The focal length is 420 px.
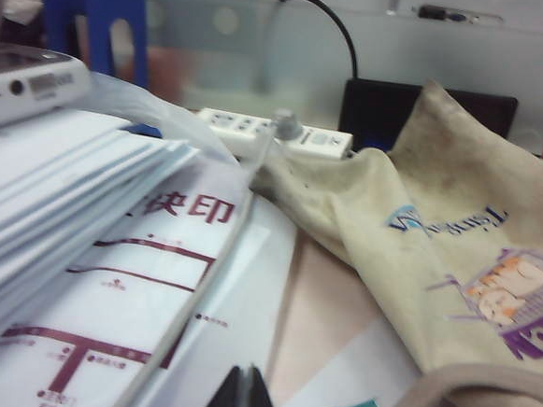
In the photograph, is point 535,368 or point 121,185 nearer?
point 535,368

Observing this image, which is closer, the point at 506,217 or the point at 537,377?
the point at 537,377

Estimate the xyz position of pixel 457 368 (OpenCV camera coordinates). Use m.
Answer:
(0.099, 0.088, 0.223)

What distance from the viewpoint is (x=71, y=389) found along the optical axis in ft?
0.74

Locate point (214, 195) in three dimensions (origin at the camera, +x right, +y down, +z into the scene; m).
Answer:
(-0.050, -0.007, 0.377)

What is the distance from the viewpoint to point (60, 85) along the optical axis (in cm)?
38.4

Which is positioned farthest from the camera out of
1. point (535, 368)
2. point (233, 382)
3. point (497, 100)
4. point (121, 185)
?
point (497, 100)

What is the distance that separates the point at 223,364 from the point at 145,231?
13.2cm

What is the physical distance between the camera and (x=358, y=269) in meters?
0.29

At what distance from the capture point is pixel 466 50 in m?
0.57

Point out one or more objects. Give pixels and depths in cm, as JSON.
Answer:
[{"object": "stacked white papers", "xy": [92, 214], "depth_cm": 30.2}]

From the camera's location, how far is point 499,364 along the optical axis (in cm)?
24.2

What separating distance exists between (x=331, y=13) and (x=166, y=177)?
336 millimetres

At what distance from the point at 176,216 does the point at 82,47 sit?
29.5cm

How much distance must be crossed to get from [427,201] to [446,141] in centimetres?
6.4

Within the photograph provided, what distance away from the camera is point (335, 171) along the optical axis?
398 mm

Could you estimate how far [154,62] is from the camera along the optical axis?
0.64 meters

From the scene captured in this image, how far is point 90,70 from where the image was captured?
503 mm
